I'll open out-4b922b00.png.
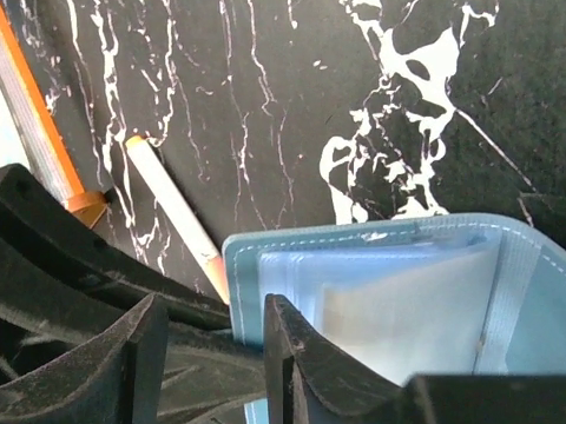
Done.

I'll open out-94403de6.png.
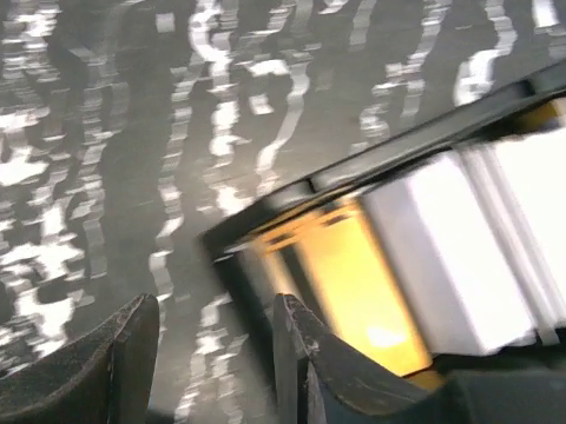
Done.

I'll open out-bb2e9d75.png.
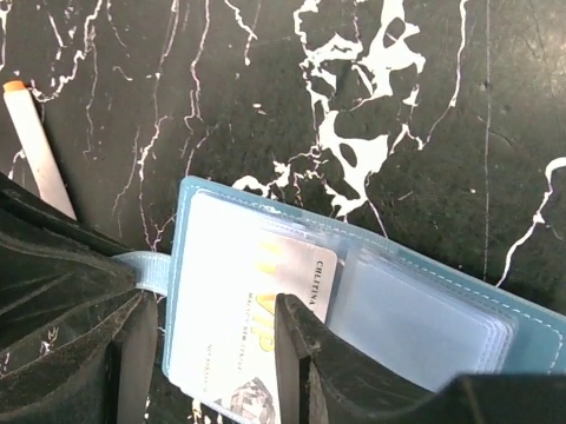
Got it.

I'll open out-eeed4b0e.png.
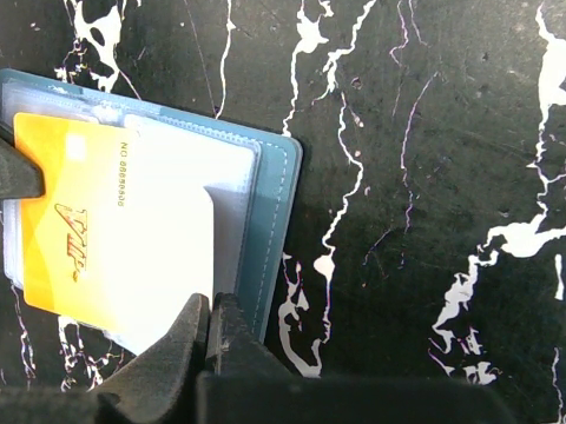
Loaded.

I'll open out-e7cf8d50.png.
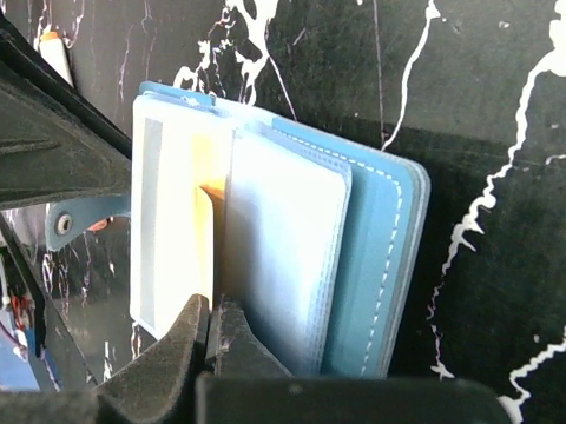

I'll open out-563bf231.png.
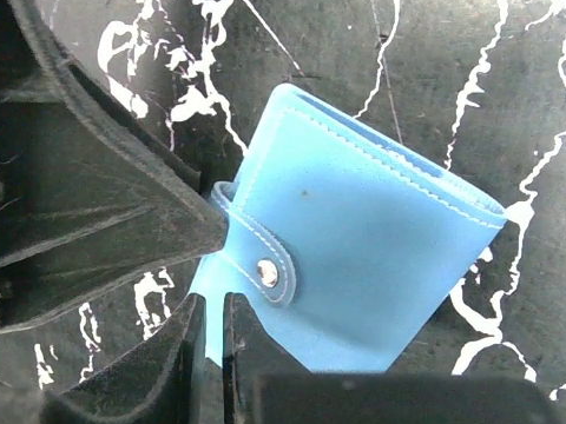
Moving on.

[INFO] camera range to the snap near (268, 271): 16.7cm
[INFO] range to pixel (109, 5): 18.5cm
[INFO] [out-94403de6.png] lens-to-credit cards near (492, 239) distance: 22.4cm
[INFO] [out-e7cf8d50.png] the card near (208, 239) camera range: 16.4cm
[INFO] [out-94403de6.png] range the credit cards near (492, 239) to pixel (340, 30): 13.6cm
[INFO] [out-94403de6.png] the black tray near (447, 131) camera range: 20.2cm
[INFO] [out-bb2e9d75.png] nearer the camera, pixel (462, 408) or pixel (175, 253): pixel (462, 408)
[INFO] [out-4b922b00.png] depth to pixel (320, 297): 16.0cm
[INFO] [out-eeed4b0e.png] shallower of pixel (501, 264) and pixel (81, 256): pixel (501, 264)
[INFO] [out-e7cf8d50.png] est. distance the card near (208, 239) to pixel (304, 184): 5.4cm
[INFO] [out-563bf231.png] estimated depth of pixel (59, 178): 12.4cm
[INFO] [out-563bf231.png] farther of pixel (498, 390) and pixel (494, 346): pixel (494, 346)
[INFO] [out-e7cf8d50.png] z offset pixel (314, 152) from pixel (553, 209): 2.6cm
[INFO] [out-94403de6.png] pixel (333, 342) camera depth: 10.2cm
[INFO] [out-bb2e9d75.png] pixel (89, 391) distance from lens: 7.7cm
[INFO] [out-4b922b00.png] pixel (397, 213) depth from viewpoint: 19.1cm
